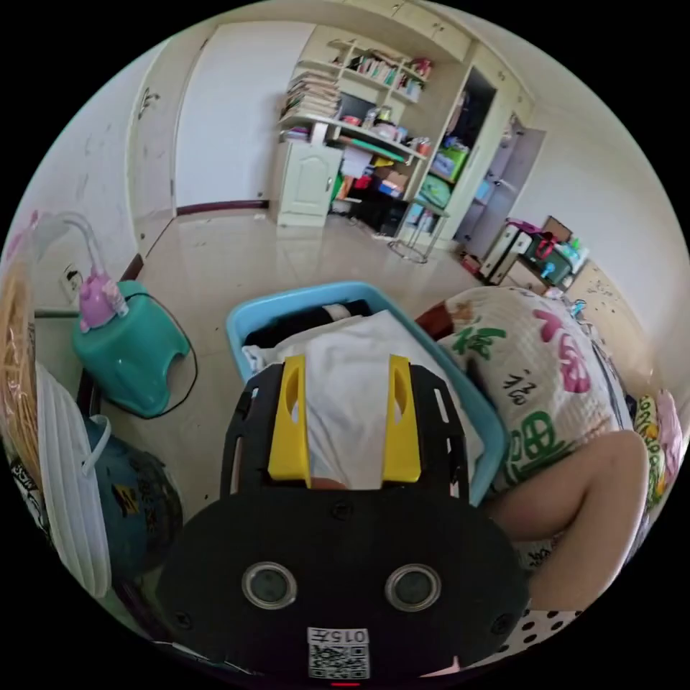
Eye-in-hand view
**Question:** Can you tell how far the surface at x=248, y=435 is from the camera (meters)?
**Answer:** about 0.072 meters

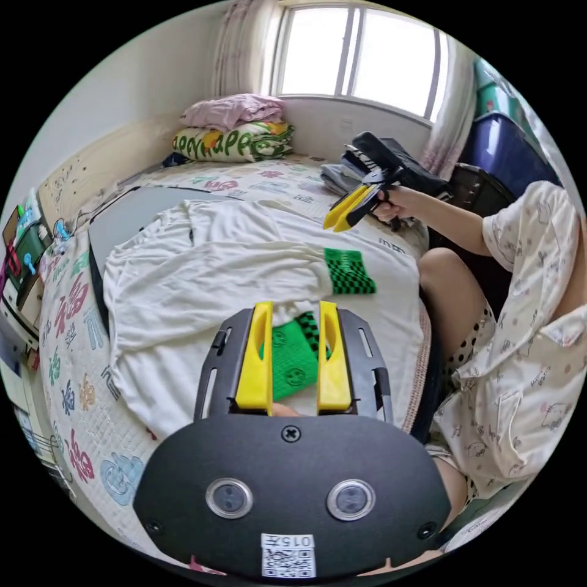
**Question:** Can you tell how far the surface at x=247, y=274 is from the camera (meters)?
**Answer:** about 0.341 meters

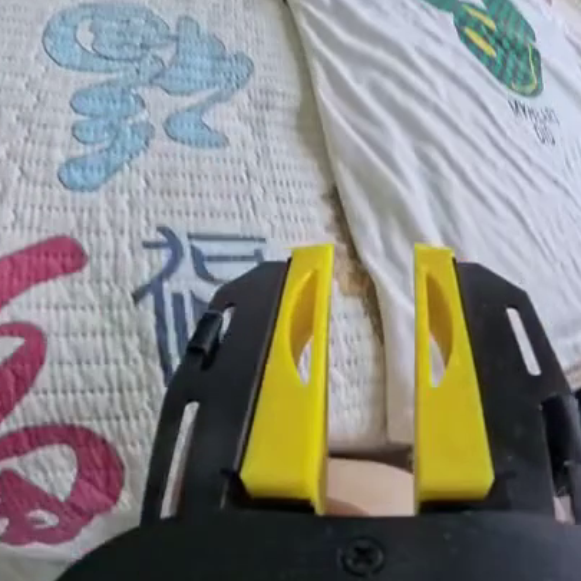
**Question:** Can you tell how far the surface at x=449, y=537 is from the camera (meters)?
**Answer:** about 0.049 meters

